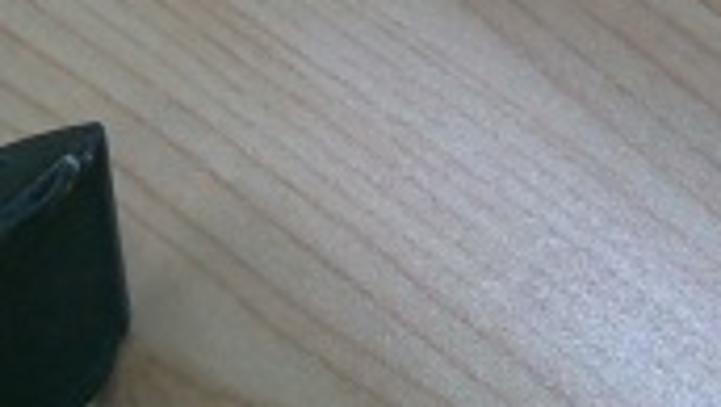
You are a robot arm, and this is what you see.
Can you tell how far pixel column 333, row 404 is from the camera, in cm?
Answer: The depth is 9.7 cm.
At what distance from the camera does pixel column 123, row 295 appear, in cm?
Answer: It's 9.5 cm away.
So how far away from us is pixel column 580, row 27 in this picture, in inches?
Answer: Its depth is about 4.3 in.
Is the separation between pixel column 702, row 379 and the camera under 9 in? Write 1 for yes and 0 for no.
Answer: 1
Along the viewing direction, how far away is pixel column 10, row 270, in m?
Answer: Roughly 0.073 m.
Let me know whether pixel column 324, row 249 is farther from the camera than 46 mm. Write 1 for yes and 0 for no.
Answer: 1
